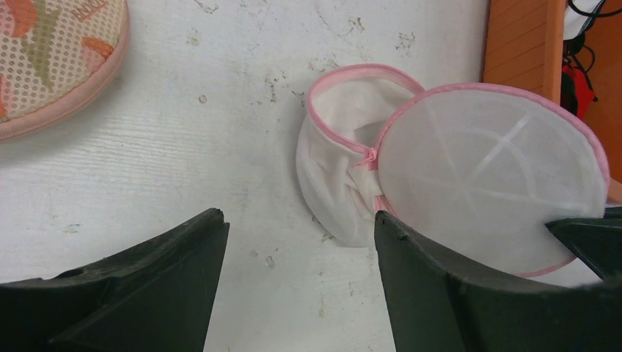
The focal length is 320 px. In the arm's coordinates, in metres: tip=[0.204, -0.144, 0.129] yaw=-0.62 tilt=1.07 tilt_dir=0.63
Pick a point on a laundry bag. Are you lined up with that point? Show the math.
Laundry bag: pixel (467, 157)
Going straight down, the gripper lands at: (227, 213)
Error right in the image ≈ 0.140 m
Error up in the image ≈ 0.042 m
Image right, in the arm's axes = (cos(yaw), sin(yaw)) = (cos(-0.62), sin(-0.62)) = (0.814, -0.581)
Image up, in the arm's axes = (-sin(yaw), cos(yaw)) = (0.581, 0.814)
Move = error right · image right + error up · image up = 0.140 · (0.814, -0.581) + 0.042 · (0.581, 0.814) = (0.138, -0.047) m
Target = tip + move = (0.204, -0.144) + (0.138, -0.047) = (0.342, -0.191) m
Length of the move = √(0.138² + (-0.047)²) = 0.146 m
Lined up (within 0.02 m)? 0.146 ≥ 0.02, so no
